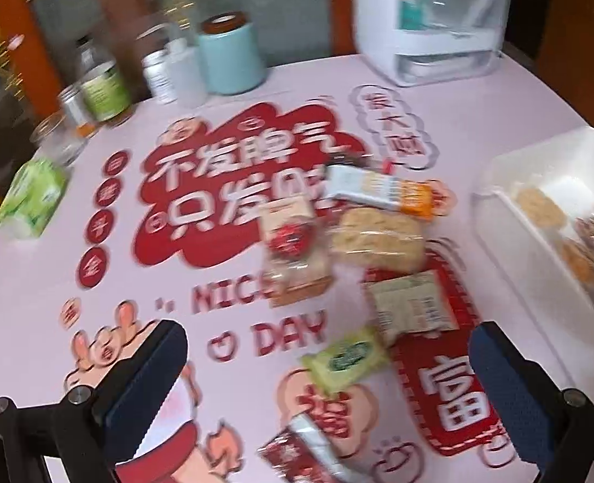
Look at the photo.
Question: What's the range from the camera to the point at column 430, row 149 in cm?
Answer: 41.4 cm

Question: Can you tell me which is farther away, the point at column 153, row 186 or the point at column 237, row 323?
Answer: The point at column 153, row 186

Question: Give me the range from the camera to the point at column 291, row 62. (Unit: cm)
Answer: 64.1 cm

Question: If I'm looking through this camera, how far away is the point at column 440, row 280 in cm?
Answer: 30.0 cm

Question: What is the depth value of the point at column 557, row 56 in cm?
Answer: 132.4 cm

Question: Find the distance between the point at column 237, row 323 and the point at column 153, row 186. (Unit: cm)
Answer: 24.4 cm

